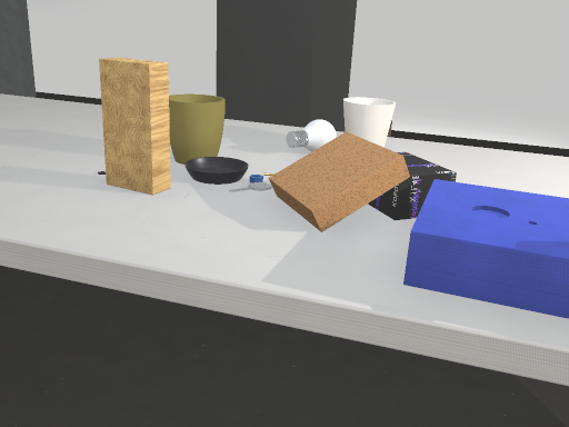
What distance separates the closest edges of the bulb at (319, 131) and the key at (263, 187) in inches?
6.0
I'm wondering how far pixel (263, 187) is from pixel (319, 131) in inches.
8.2
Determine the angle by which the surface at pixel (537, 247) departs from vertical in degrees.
89
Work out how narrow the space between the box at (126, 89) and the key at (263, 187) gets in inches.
2.9
